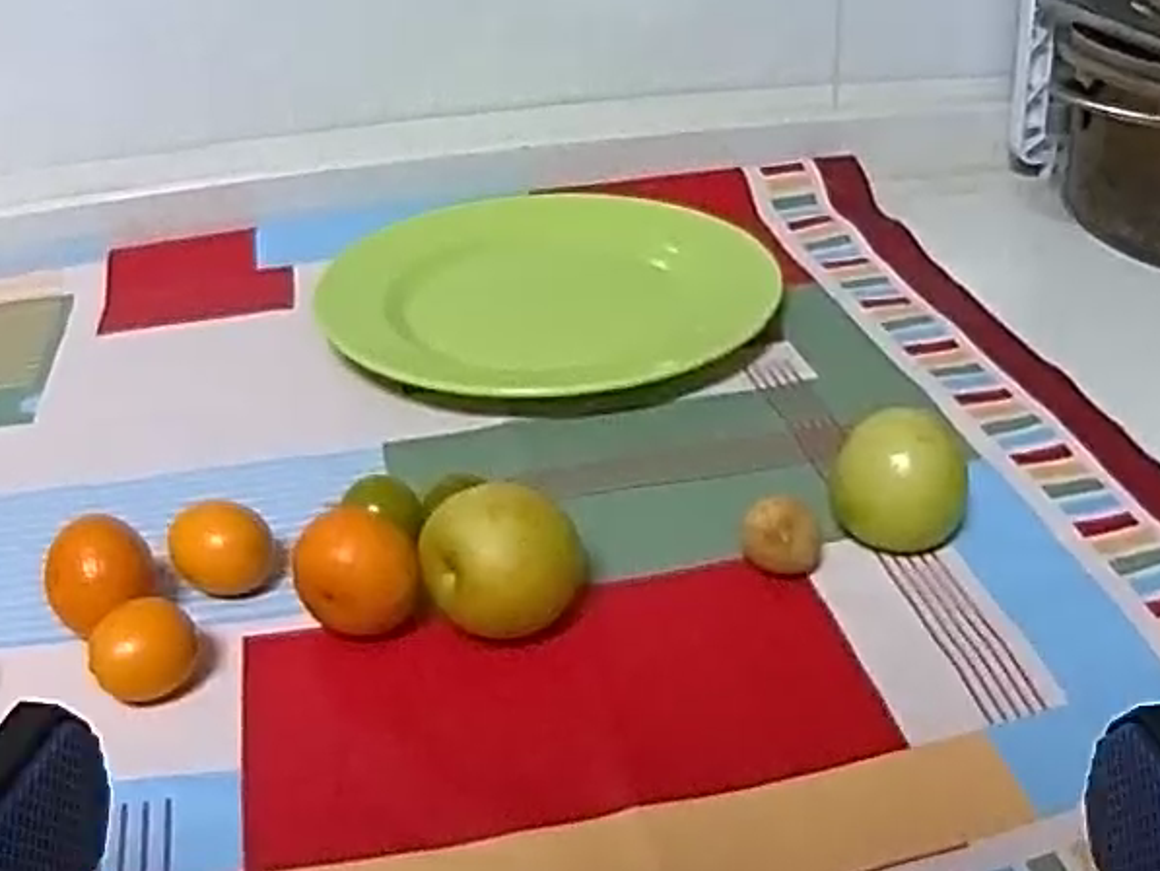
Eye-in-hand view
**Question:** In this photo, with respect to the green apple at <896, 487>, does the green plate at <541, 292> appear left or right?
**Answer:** left

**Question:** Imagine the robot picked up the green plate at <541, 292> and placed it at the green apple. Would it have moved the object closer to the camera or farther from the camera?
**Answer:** closer

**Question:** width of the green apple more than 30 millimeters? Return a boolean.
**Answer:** true

